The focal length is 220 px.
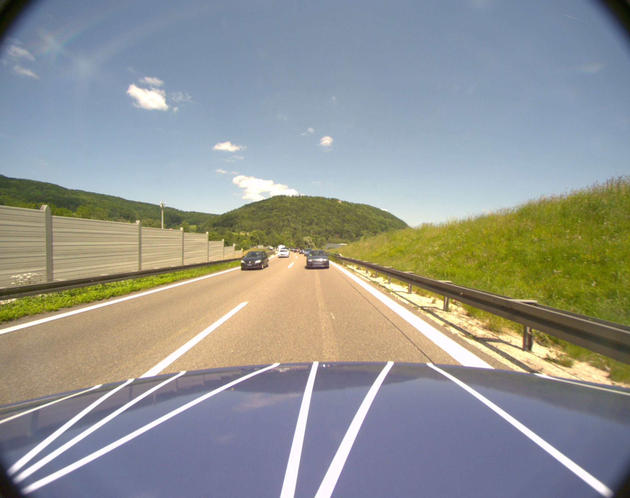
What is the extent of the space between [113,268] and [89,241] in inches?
64.5

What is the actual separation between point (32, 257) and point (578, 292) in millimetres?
15650

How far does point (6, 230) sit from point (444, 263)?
1636 cm

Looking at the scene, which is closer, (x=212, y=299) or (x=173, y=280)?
(x=212, y=299)

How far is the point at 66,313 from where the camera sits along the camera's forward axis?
6119 millimetres

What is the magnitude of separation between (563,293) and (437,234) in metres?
12.5

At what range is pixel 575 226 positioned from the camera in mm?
7769

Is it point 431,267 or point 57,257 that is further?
point 431,267

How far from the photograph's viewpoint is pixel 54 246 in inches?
314

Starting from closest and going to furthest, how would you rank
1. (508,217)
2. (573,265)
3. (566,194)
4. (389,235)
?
(573,265)
(566,194)
(508,217)
(389,235)

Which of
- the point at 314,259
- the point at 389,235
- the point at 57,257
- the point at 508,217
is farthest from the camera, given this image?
the point at 389,235

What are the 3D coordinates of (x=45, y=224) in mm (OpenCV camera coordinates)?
(-9387, -938, 7680)

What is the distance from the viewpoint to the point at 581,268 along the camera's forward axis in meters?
5.79

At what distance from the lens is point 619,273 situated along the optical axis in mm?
4917

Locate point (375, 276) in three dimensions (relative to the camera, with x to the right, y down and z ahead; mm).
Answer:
(2958, 1242, 11115)

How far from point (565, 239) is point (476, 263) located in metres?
2.81

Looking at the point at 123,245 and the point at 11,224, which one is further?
the point at 123,245

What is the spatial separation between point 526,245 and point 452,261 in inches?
106

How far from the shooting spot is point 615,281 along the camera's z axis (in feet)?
15.9

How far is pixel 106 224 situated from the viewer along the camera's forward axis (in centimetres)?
992

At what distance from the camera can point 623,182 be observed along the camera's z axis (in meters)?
7.99

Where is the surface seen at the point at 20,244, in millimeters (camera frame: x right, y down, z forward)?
(-9440, -210, 7049)

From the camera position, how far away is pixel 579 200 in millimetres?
9037
